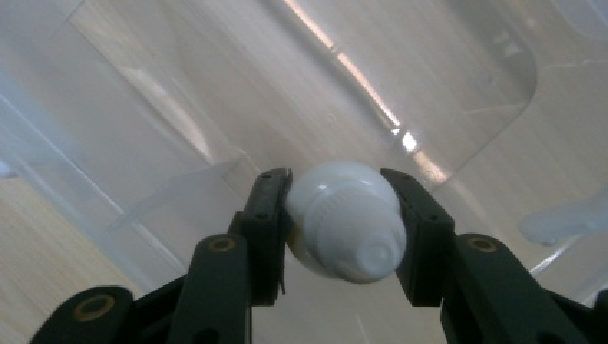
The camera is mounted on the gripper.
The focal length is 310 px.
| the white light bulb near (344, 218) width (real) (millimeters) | 26 |
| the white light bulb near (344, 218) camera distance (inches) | 2.9 |
